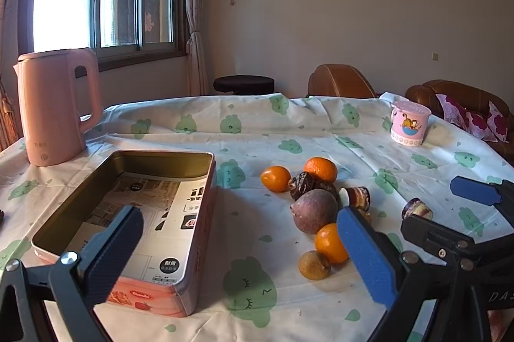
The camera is 0.181 metres above the tabletop.
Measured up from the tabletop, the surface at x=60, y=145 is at 0.029 metres.
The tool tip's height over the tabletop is 0.096 metres.
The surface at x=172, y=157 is 0.034 metres above the tabletop.
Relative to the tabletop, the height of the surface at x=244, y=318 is 0.000 metres.
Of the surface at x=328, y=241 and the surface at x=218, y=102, the surface at x=218, y=102 is higher.
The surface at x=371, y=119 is 0.021 metres above the tabletop.
